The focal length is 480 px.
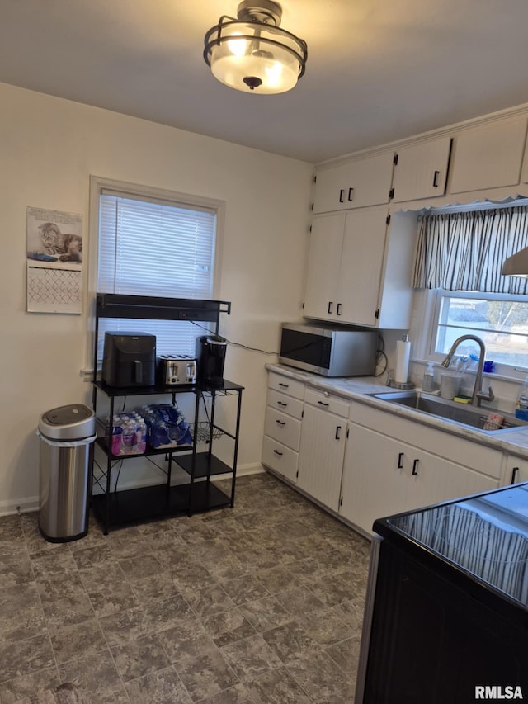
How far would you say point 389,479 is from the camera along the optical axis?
2.73m

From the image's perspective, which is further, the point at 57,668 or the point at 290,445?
the point at 290,445

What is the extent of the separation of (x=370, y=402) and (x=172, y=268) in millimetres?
1623

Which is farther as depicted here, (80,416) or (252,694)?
(80,416)

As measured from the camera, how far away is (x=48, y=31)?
2020 mm

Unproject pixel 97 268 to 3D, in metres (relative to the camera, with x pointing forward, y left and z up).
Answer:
(3.04, 1.06, 0.53)

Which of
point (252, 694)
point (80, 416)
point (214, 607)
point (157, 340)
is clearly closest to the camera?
point (252, 694)

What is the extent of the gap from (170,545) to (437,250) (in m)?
2.49

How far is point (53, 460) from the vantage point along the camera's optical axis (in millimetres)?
2633

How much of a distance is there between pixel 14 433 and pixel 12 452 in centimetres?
12

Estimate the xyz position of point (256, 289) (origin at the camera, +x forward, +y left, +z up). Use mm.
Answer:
(3678, 61, 485)

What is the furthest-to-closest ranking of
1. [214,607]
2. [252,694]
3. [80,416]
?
[80,416] > [214,607] > [252,694]

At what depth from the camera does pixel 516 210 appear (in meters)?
2.70

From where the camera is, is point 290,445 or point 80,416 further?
point 290,445

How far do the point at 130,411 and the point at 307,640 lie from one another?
70.8 inches

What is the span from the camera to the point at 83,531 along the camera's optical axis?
9.01 feet

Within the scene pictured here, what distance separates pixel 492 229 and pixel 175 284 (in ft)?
6.77

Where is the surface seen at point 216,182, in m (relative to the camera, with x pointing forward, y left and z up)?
(3.39, 0.34, 1.21)

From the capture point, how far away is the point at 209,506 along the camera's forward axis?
3188mm

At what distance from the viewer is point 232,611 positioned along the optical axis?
88.0 inches

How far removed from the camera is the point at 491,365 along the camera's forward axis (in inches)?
113

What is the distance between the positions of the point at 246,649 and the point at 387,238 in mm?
2492

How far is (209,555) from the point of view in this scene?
2.69m
